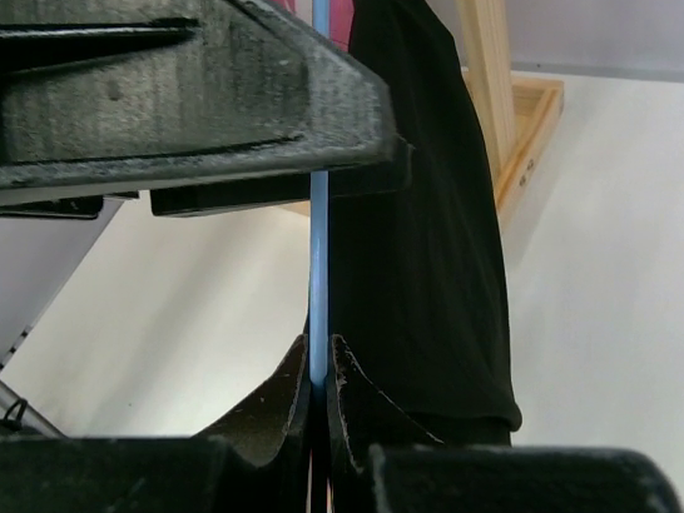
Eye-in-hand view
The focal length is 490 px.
| estimated depth of the point at (360,157) | 8.0 centimeters. |
| the point at (97,345) depth from viewpoint | 69.3 centimeters. |
| the point at (134,259) distance to camera | 75.8 centimeters. |
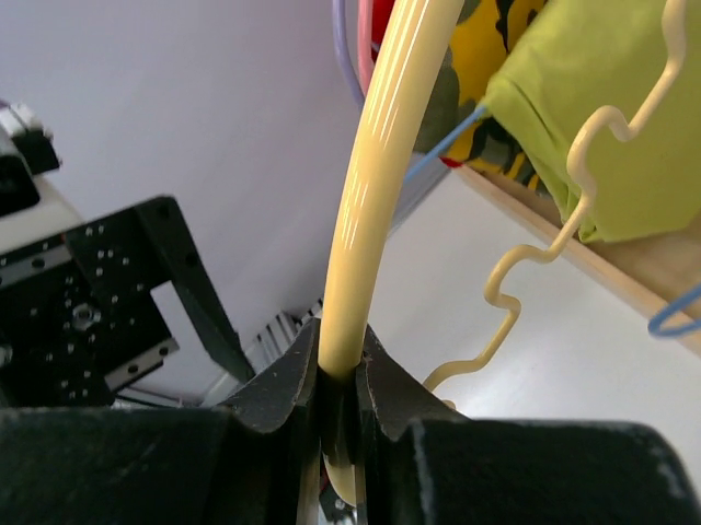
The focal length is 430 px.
| estimated depth of the point at (494,120) | 33.1 centimeters. |
| the point at (647,253) depth from viewpoint | 50.2 centimeters. |
| the point at (414,190) distance to camera | 80.4 centimeters. |
